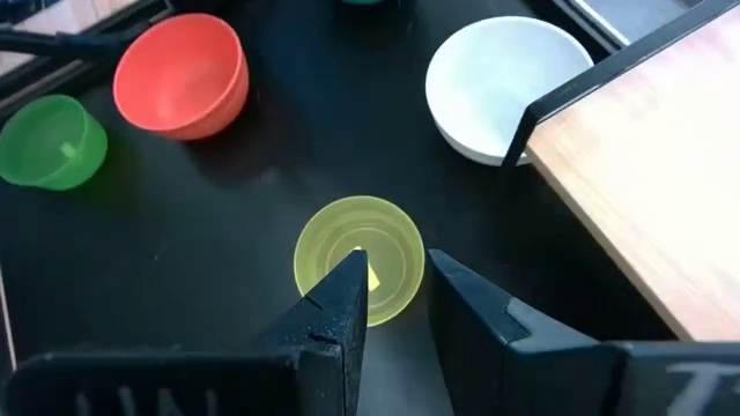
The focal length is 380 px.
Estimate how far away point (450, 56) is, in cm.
35.9
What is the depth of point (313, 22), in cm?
49.6
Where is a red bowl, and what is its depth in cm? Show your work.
Pixel: (180, 81)
Endpoints: (115, 76), (248, 76)
Span in pixels = 248 − 115 = 133 px
Physical span ≈ 15.3 cm
Distance = focal length × physical span ÷ span in pixels = 380 × 15.3 ÷ 133 = 43.7 cm
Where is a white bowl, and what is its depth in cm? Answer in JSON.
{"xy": [510, 57], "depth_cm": 37.8}
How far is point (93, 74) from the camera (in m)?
0.522
